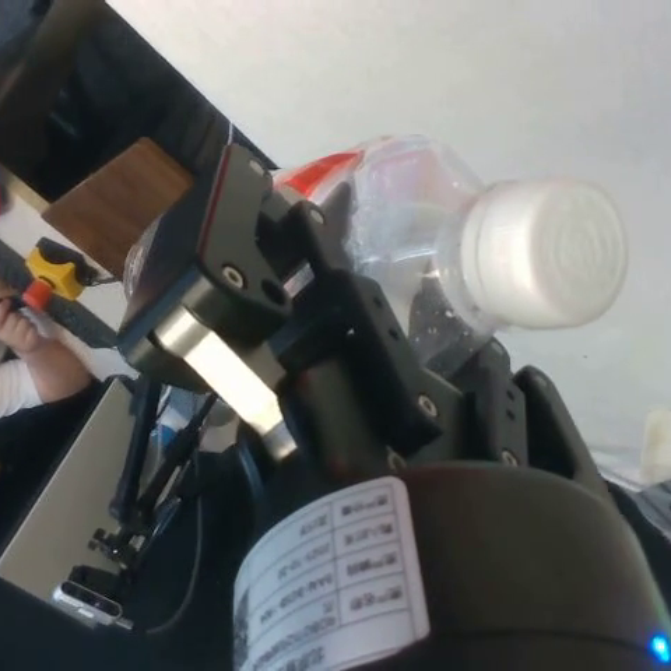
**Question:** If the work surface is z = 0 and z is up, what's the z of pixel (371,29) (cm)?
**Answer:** Roughly 0.0 cm.

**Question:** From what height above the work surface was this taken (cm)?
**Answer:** Roughly 42.6 cm.

